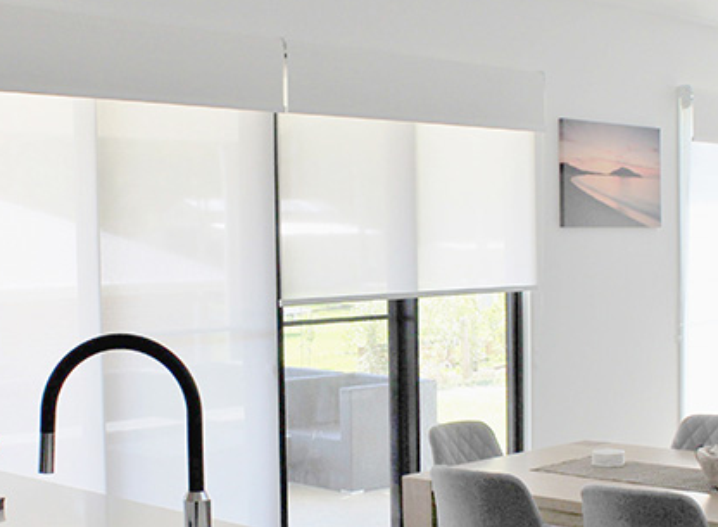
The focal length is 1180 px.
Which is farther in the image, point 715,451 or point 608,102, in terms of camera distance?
point 608,102

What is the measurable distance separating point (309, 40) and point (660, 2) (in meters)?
2.53

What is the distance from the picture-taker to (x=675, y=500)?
3016 millimetres

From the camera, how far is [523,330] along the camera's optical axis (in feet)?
21.1

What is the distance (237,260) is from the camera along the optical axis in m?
5.27

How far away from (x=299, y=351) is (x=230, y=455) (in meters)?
0.61

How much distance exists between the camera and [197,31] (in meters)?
5.02

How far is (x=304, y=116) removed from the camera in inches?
216

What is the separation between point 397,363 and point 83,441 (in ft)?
5.83

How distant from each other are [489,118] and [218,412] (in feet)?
7.01

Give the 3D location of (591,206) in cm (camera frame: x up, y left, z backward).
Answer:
(33, -135, -680)

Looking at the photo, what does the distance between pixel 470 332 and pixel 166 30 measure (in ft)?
7.71

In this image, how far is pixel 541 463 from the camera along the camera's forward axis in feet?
13.9

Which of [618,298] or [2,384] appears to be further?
[618,298]

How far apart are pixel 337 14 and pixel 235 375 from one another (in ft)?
5.74

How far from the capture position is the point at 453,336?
20.4 feet

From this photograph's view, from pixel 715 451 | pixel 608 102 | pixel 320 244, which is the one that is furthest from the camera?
pixel 608 102

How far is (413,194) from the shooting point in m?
5.95

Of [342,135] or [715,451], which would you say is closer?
[715,451]

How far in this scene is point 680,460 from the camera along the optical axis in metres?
4.20

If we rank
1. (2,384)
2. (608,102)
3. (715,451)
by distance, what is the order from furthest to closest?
(608,102), (2,384), (715,451)

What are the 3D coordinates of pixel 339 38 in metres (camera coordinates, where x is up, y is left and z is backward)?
(1.04, 0.09, -5.58)

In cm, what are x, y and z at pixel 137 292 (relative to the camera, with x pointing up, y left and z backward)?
(-12, 91, -493)
